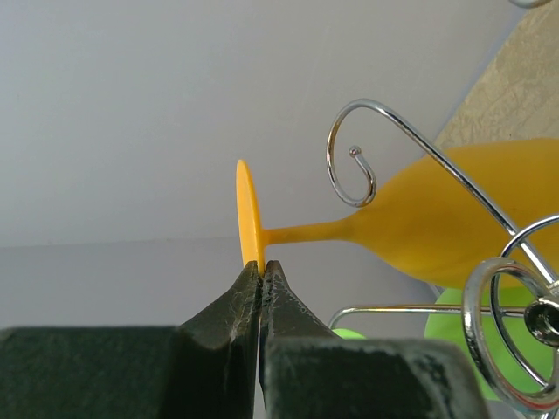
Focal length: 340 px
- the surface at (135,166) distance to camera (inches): 16.3
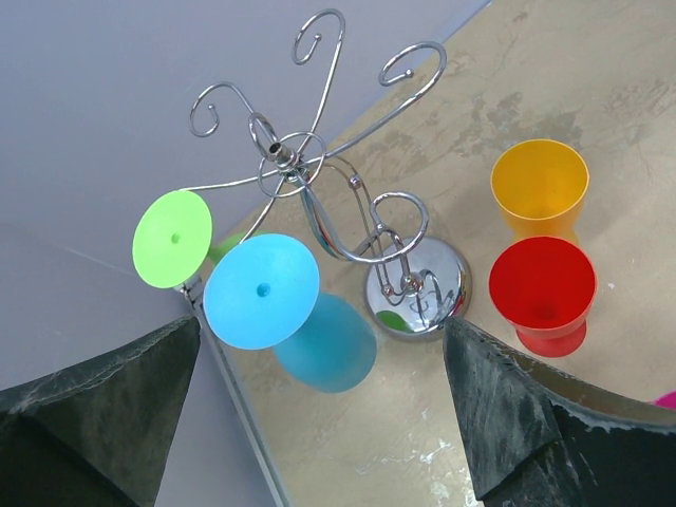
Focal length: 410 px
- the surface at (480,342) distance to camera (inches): 4.6
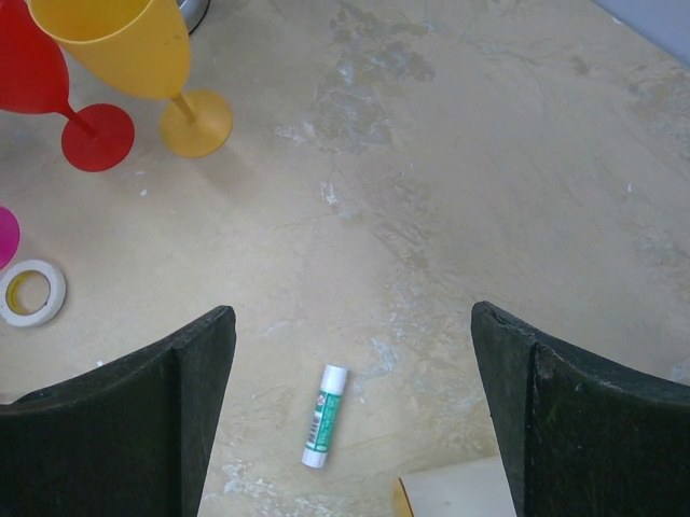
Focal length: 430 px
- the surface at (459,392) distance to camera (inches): 14.4
